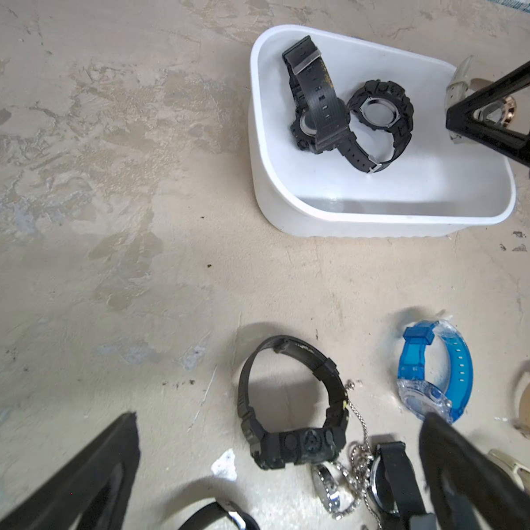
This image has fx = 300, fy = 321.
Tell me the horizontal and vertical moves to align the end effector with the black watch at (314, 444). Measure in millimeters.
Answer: The sideways and vertical offset from the gripper's axis to the black watch at (314, 444) is 19 millimeters to the right and 77 millimeters down.
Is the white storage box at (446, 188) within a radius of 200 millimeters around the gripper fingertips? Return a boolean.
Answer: False
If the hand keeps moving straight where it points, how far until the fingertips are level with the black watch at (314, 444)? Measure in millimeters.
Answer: The along-axis distance from the fingertips to the black watch at (314, 444) works out to 43 millimeters.
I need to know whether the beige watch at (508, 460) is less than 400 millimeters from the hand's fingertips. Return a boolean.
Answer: True
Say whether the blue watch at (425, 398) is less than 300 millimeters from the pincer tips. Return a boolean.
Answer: True
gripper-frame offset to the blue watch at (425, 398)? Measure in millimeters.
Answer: The TCP reaches the blue watch at (425, 398) after a tool-frame translation of 108 millimeters to the right, 99 millimeters down and 89 millimeters forward.
